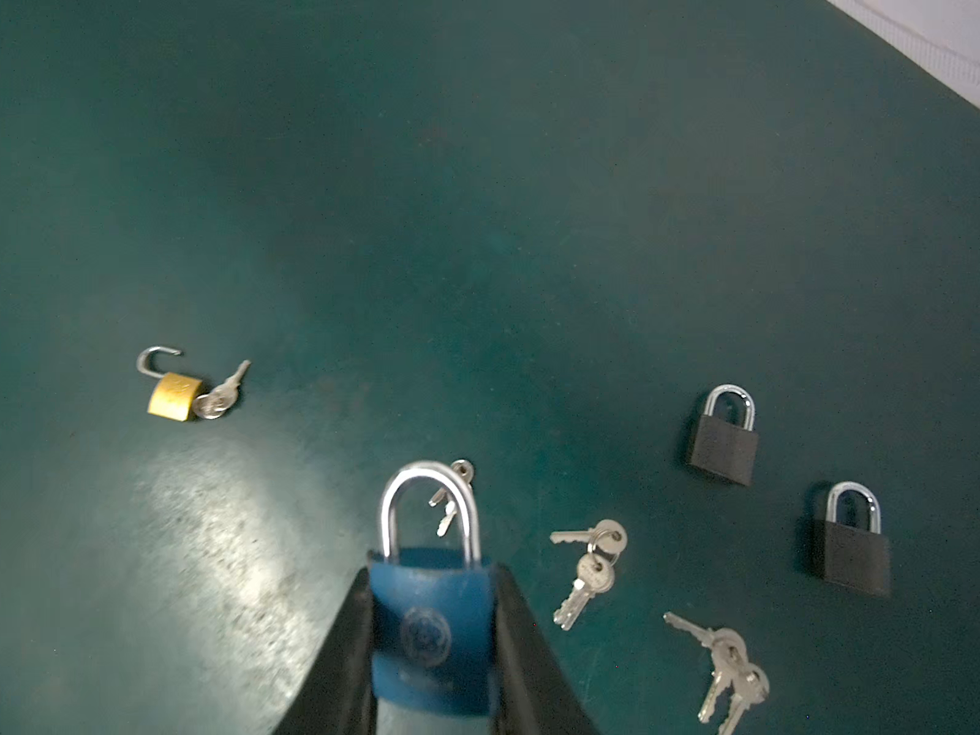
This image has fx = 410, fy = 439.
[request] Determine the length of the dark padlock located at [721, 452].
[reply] 5.4 cm
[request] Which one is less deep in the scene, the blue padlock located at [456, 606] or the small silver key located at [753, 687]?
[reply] The blue padlock
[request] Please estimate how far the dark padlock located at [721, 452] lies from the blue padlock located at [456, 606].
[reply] 21.8 cm
